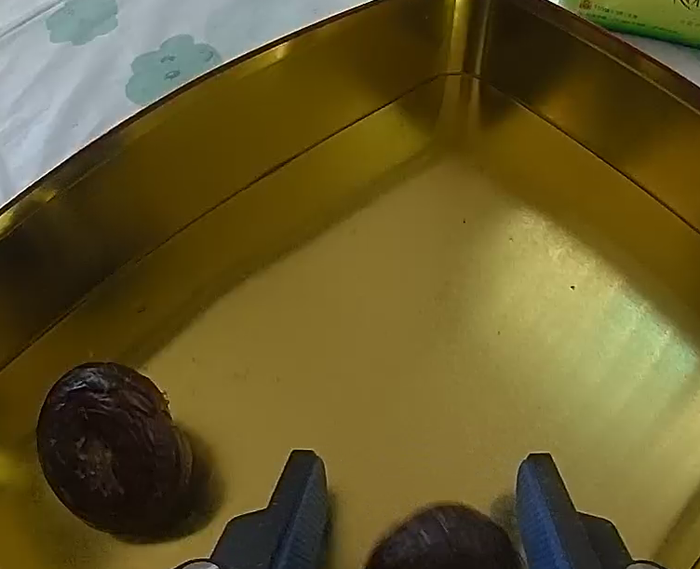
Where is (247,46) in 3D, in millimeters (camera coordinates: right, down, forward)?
(-48, -107, 241)

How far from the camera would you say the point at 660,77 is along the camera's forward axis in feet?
0.49

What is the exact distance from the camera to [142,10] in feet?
0.90

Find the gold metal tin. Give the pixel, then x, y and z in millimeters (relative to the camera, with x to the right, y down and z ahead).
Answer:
[649,135], at (96, -50, 164)

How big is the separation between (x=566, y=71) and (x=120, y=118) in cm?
17.4

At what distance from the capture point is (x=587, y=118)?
182mm

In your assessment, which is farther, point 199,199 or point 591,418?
point 199,199

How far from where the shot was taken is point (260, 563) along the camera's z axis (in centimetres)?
7.8

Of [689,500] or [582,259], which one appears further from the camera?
[582,259]

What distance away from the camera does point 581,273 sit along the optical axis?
165 mm

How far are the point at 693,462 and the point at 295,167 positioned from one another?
156mm

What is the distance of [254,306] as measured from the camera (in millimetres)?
165

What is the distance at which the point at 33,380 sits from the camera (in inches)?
6.09

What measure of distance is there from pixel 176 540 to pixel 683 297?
0.16m

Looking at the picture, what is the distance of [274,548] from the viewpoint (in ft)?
0.27

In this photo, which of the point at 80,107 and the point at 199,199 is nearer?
the point at 199,199

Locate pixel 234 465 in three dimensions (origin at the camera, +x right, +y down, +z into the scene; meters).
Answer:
(-0.030, 0.045, 0.140)

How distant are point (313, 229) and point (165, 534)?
0.327 feet
